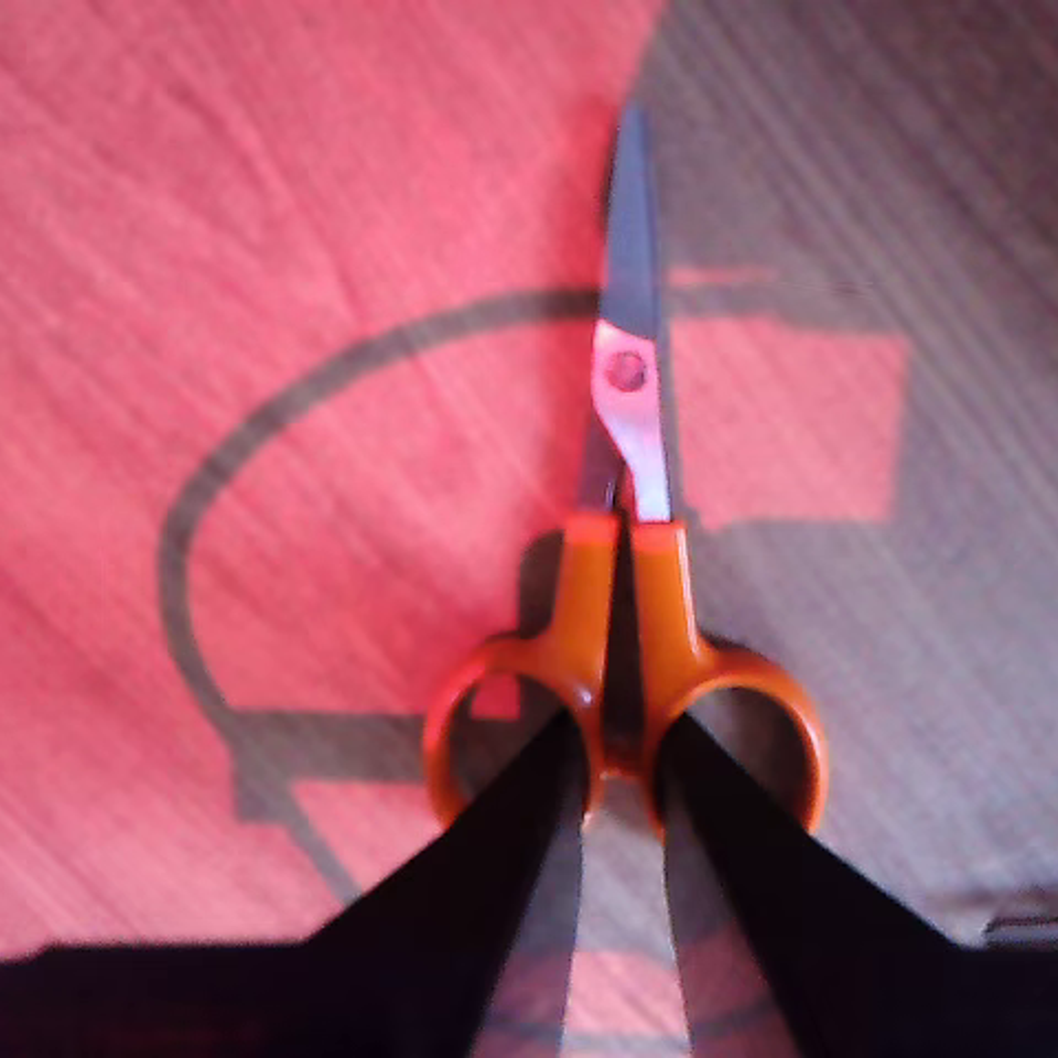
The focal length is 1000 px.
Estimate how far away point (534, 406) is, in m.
0.125
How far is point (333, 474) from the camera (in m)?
0.130
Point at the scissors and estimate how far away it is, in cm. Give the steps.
Location: (563, 660)
Edges: (624, 113), (624, 776)
Size in the image = 776 − 113 = 663 px
Physical size ≈ 8.3 cm
Distance from the camera = focal length × physical size ÷ size in the image = 1000 × 8.3 ÷ 663 = 12.5 cm
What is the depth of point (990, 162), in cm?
11.2
